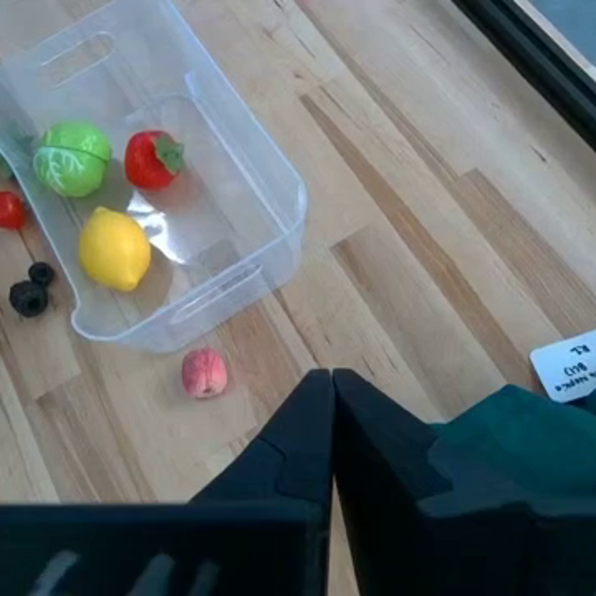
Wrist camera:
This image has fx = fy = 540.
Work out how far left or right the green ball is from the claw. Answer: Left 15.4 cm
How far is the red strawberry from where the fingertips are? Answer: 30.3 cm
In the direction the gripper is pointing, how far off is the yellow lemon? Answer: 23.2 cm
The yellow lemon, relative to the gripper: left side or right side? Answer: Left
What's the along-axis gap between the gripper tips and the green ball? Answer: 27.7 cm
